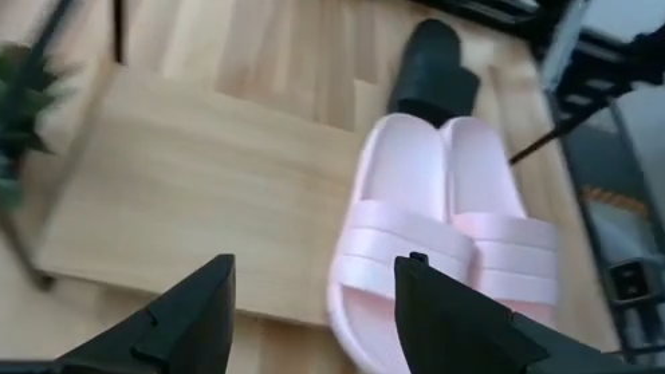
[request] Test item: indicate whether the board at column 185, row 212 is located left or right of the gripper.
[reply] Hmm, left.
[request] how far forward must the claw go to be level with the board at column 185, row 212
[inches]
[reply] Around 9.0 in forward.
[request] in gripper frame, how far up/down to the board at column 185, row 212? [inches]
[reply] You'd move 2.8 in down.
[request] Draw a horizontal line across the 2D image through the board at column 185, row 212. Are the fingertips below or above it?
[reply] The fingertips appear below the board at column 185, row 212 in the 2D image.
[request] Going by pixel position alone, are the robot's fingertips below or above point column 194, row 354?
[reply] The robot's fingertips appear above point column 194, row 354 in the shot.
